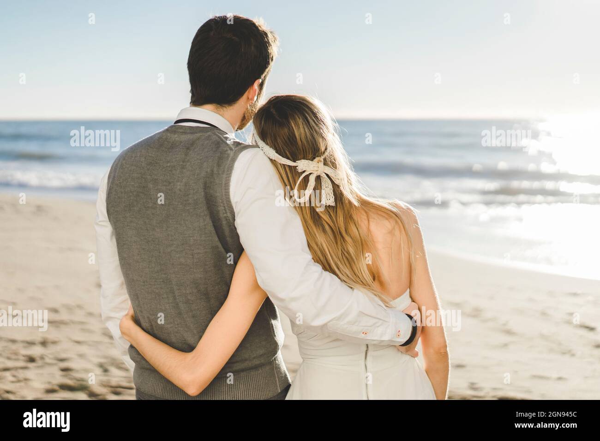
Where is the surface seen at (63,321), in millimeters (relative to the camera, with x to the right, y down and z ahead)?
(-2062, 882, 4555)

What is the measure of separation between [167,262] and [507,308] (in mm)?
4316

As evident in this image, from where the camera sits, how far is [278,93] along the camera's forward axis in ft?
5.86

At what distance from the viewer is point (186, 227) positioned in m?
1.47

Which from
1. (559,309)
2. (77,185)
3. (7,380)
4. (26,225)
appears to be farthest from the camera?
(77,185)

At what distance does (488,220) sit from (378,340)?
8.80 metres

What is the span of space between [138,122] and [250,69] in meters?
41.8

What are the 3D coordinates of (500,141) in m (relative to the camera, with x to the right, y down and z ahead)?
(9.45, -3.73, 24.67)

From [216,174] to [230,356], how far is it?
1.75 feet

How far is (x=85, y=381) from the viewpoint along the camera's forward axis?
11.5ft

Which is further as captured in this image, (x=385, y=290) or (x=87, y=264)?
(x=87, y=264)

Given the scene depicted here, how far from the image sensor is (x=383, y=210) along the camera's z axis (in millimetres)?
1745

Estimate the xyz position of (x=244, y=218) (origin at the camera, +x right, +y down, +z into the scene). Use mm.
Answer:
(-149, -6, 1413)

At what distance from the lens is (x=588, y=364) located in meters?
3.95

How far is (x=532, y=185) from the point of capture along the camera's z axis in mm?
13906

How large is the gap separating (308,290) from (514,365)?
3150mm

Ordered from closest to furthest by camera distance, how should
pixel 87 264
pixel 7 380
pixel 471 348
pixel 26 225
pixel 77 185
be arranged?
pixel 7 380 < pixel 471 348 < pixel 87 264 < pixel 26 225 < pixel 77 185

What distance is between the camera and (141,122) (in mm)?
40719

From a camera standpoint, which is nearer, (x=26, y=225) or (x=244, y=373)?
(x=244, y=373)

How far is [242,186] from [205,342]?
469 mm

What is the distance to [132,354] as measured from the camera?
176 centimetres

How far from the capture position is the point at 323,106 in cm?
177
